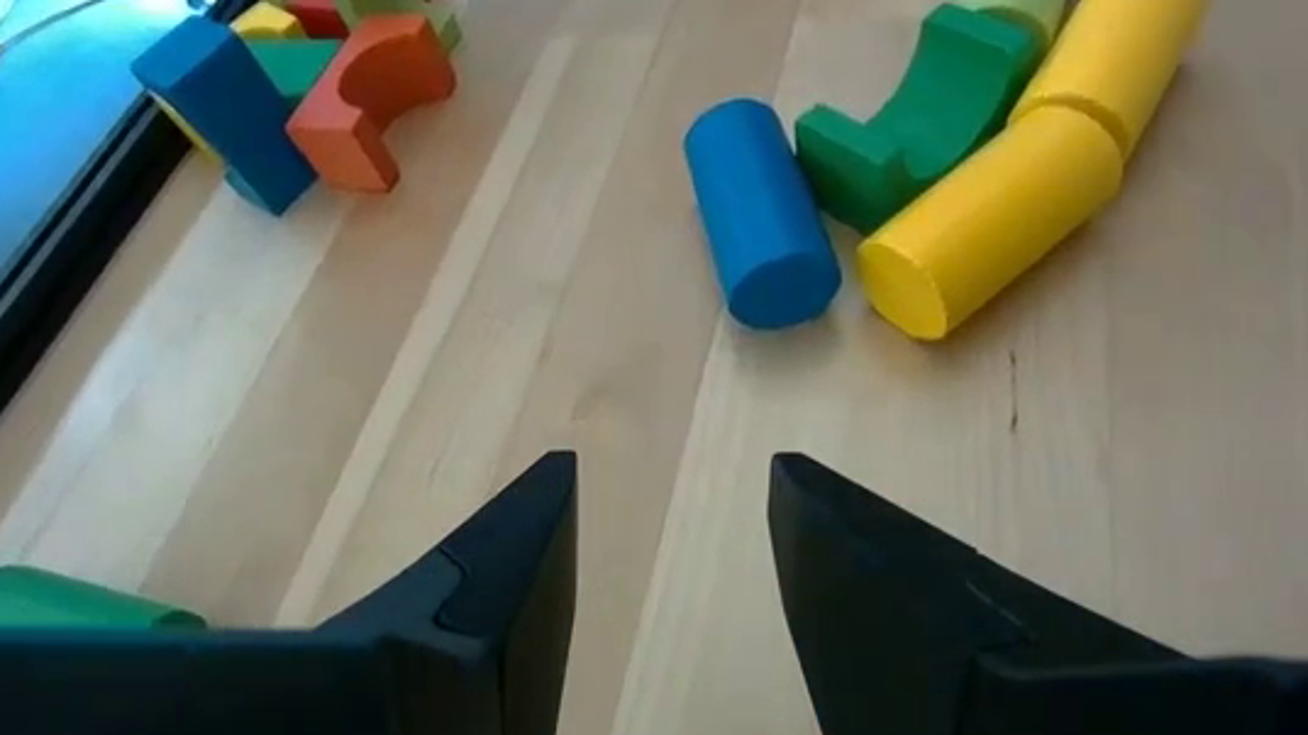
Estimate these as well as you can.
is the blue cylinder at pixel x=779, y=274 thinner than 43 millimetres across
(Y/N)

Y

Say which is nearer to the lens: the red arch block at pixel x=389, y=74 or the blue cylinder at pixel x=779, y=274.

The blue cylinder

